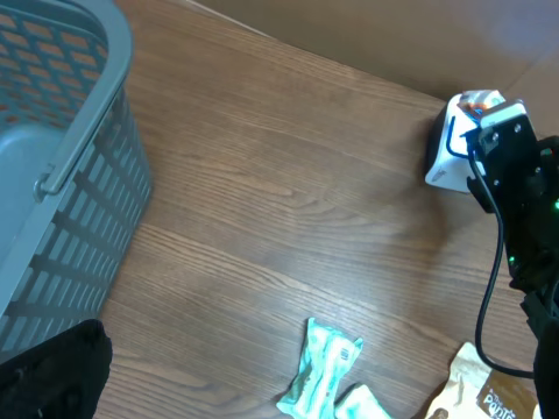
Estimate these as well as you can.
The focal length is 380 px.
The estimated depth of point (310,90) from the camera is 62.8 cm.
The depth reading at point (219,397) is 47.7 cm.
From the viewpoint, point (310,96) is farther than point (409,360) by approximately 12.5 cm.
